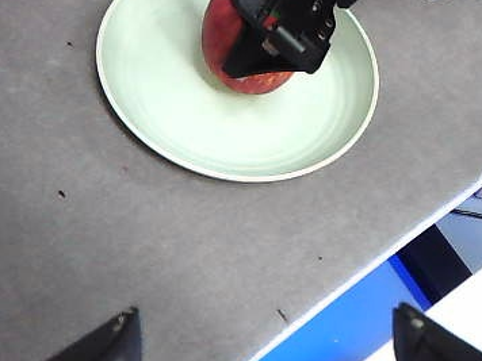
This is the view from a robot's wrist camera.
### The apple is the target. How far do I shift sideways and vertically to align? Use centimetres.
I'd say 3.1 centimetres to the left and 3.9 centimetres up.

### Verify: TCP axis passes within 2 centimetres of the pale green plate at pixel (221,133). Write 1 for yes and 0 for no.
0

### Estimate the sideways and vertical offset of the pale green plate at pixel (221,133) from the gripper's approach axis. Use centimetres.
To line the gripper up with the pale green plate at pixel (221,133) in its own frame, it should move 3.3 centimetres to the left and 3.3 centimetres down.

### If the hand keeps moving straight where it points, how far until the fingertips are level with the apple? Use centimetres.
The apple is 29.8 centimetres ahead.

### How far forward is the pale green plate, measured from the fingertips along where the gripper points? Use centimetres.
It's 30.4 centimetres.

